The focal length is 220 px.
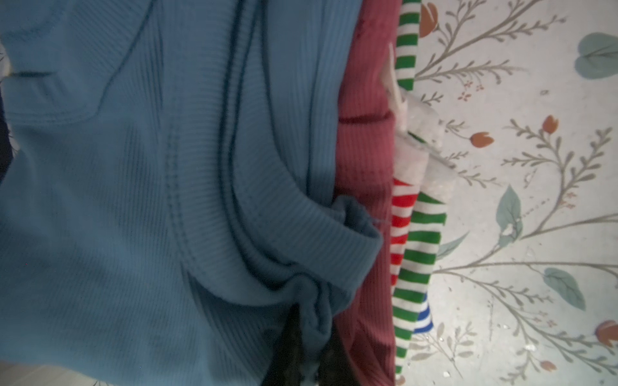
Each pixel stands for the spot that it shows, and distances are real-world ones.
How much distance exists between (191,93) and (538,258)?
0.17 meters

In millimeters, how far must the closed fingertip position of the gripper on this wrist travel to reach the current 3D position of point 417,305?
50

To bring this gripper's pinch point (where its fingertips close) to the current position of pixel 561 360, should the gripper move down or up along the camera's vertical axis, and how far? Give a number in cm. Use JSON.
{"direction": "down", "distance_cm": 2.9}

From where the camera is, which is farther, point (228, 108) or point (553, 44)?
point (553, 44)

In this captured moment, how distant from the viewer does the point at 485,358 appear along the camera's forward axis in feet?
0.39

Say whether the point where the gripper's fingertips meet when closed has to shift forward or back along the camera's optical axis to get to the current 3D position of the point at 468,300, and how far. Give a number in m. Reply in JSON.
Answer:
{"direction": "forward", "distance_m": 0.023}

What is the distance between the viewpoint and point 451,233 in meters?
0.12

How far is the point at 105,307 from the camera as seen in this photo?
93 millimetres

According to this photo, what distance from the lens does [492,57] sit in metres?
0.10

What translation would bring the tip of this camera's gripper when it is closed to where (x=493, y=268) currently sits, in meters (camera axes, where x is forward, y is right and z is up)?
(0.018, 0.097, 0.013)

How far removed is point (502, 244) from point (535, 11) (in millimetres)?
104

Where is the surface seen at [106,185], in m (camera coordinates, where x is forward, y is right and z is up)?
(0.091, -0.085, 0.003)

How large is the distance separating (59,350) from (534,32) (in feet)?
0.81

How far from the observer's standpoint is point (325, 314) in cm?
7.5

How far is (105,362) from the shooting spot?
0.303ft

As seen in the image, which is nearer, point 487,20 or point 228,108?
point 228,108

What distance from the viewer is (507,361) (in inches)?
4.56

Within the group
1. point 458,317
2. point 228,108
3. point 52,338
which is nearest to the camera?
point 228,108

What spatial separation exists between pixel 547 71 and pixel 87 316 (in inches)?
9.03

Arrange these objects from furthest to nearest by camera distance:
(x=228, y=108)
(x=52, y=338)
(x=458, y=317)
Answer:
(x=458, y=317) > (x=52, y=338) > (x=228, y=108)

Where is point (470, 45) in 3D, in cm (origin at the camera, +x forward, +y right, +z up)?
(10.7, 8.0, 6.8)

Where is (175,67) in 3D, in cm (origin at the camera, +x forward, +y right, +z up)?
(6.7, -4.1, 3.6)

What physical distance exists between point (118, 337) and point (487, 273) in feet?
0.59

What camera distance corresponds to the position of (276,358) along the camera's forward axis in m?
0.07

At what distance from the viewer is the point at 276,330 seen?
0.08 metres

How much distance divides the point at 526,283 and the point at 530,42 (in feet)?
0.36
